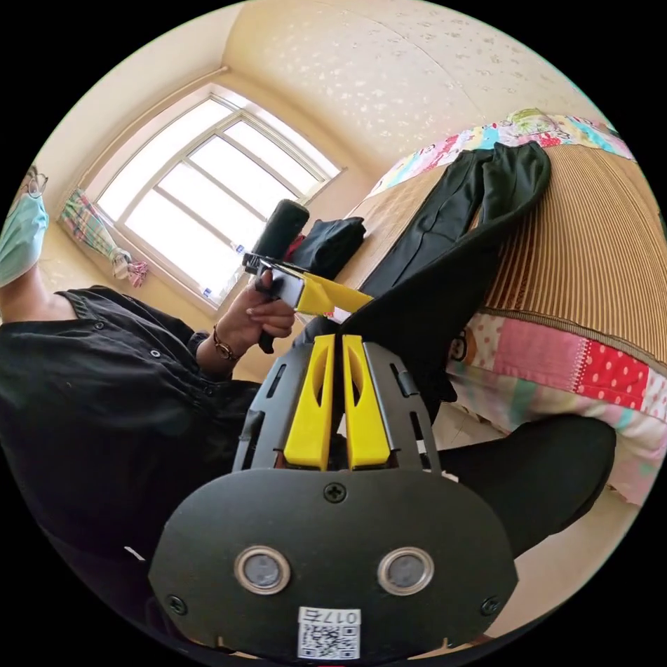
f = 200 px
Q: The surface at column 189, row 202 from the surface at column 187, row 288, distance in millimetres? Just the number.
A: 929
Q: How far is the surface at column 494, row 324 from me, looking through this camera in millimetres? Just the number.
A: 249
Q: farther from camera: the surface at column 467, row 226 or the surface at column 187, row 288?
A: surface at column 187, row 288
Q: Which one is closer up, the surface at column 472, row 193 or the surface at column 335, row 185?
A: surface at column 472, row 193
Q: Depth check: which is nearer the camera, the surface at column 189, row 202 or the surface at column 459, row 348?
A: surface at column 459, row 348
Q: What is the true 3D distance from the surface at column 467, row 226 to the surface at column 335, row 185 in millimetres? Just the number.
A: 1993
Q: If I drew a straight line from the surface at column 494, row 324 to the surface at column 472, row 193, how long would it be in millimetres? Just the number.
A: 479
